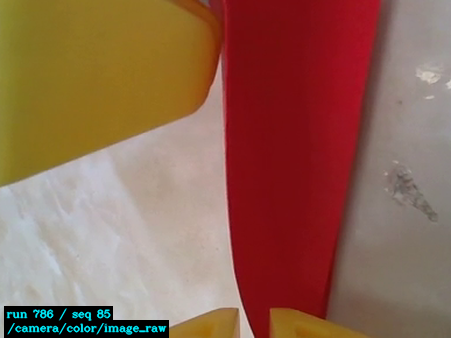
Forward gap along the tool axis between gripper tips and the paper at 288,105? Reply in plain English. Only counting the approach direction, the paper at 288,105 is forward of the fingertip plane by 2.1 centimeters.
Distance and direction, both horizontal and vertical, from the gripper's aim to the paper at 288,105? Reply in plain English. For a straight-on approach to the paper at 288,105, shift the end effector 0.7 centimeters to the right and 4.1 centimeters up.
